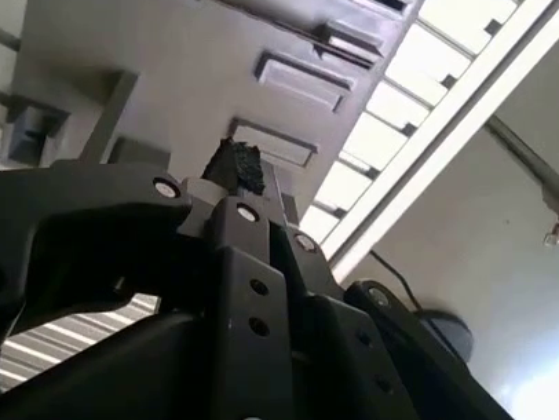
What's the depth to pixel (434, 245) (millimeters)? 1485 millimetres
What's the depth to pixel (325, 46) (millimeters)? 327 millimetres
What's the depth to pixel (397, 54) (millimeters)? 347 millimetres
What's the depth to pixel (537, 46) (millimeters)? 352 millimetres
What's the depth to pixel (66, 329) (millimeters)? 449 millimetres
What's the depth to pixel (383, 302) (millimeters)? 115 millimetres
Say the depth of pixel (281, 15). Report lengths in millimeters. 320 millimetres
